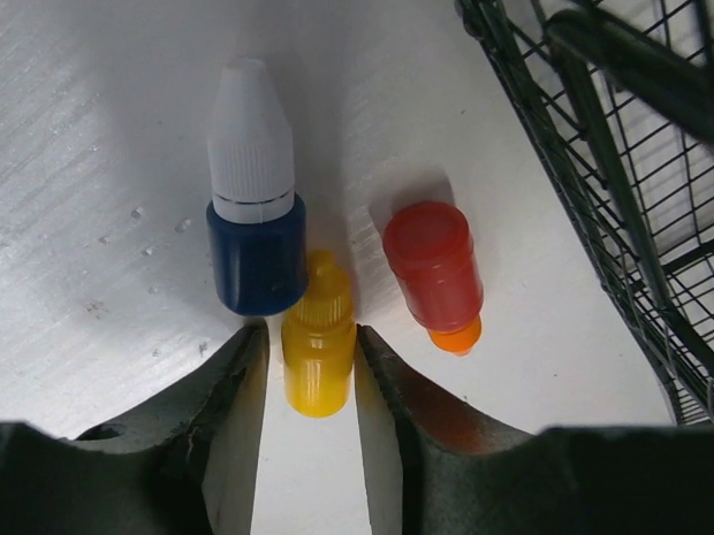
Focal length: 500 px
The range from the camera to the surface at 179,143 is 9.6 cm.
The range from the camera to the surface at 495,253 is 15.3 cm.
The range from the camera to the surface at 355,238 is 13.0 cm.
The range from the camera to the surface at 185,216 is 10.9 cm.
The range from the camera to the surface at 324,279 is 12.4 cm.
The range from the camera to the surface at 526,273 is 16.6 cm.
